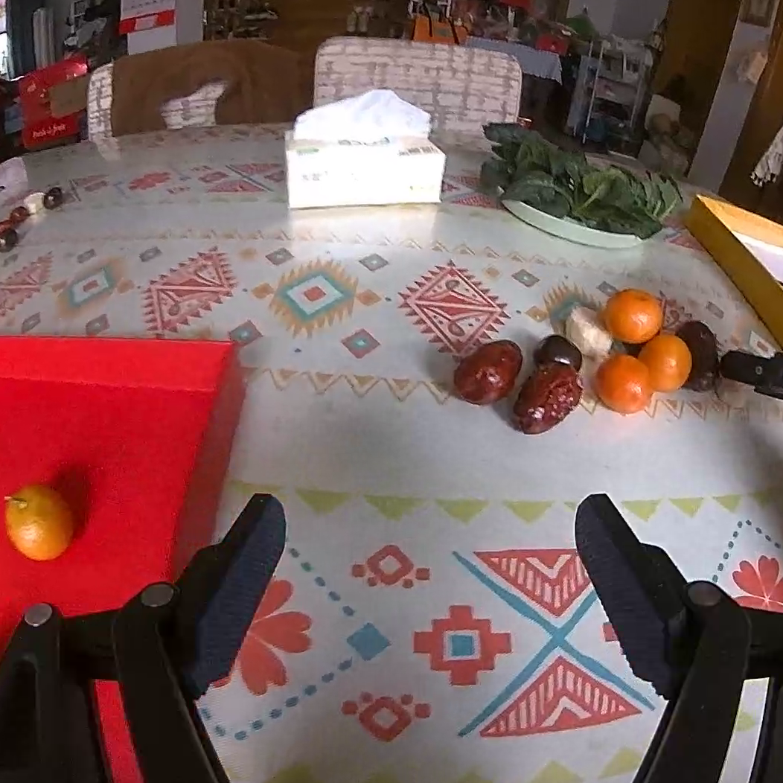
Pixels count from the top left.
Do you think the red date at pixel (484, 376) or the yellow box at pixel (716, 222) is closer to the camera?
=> the red date
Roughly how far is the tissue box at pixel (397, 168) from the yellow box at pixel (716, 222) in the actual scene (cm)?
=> roughly 35.4 cm
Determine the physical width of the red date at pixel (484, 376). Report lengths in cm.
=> roughly 2.6 cm
